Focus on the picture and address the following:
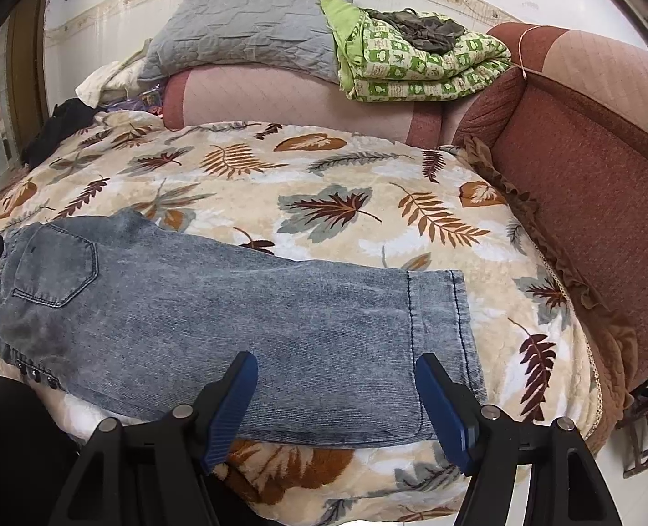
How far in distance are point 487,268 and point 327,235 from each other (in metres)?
0.230

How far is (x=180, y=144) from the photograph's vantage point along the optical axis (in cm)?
54.0

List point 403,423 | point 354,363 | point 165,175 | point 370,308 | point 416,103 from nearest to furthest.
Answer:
point 403,423
point 354,363
point 370,308
point 165,175
point 416,103

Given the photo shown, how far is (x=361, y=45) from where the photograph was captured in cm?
48.7

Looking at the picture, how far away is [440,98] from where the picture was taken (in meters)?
0.580

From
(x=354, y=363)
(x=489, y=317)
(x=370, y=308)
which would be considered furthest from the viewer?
(x=489, y=317)

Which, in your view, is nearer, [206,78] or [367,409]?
[367,409]

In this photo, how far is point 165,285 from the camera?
245 millimetres

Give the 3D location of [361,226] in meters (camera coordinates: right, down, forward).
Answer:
(0.051, -0.050, 0.379)

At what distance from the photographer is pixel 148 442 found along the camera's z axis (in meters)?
0.058

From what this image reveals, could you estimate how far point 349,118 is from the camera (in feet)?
2.141

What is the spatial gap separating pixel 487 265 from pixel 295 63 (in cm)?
63.3

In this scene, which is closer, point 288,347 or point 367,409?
point 367,409

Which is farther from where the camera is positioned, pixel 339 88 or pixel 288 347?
pixel 339 88

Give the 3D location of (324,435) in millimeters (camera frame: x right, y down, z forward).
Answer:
(-1, 128, 180)

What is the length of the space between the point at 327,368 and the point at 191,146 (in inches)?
21.69

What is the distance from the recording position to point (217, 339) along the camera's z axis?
0.215m

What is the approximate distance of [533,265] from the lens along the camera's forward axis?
1.221 ft

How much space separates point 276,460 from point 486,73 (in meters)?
0.865

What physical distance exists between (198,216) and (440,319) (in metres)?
0.330

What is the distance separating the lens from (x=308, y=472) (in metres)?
0.162

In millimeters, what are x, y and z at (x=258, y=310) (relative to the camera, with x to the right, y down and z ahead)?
(-58, 41, 238)

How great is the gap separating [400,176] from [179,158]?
17.23 inches
